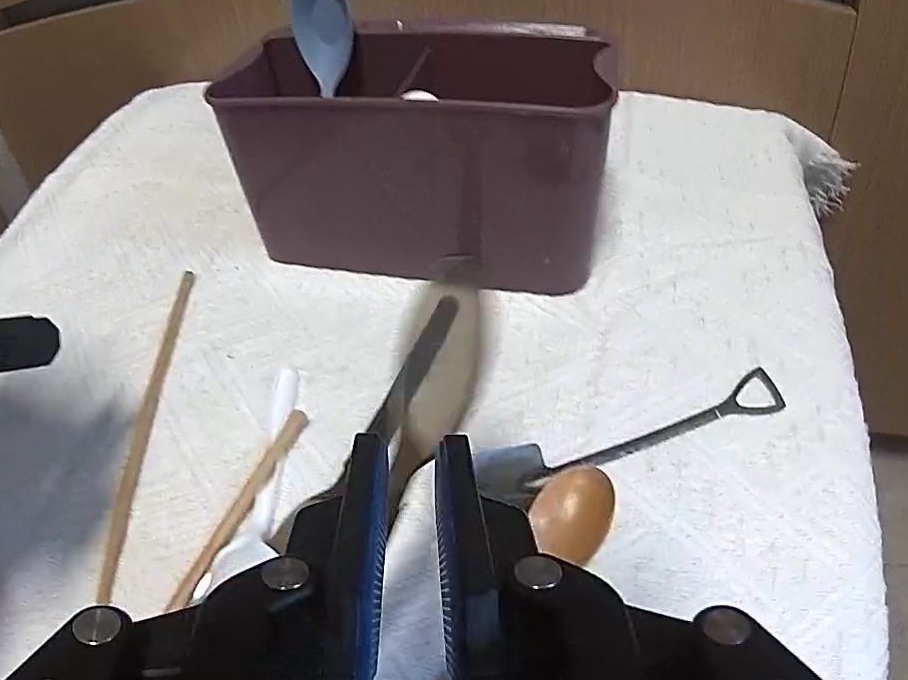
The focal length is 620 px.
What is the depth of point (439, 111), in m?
0.241
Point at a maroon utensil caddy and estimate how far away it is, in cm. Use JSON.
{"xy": [416, 184], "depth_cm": 27.1}
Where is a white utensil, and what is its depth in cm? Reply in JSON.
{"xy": [281, 405], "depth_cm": 27.1}
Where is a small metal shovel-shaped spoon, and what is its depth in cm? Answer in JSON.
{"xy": [676, 425], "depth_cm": 23.8}
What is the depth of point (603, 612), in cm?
6.6
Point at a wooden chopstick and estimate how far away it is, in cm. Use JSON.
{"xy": [140, 425], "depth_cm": 27.0}
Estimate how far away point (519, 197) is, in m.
0.262
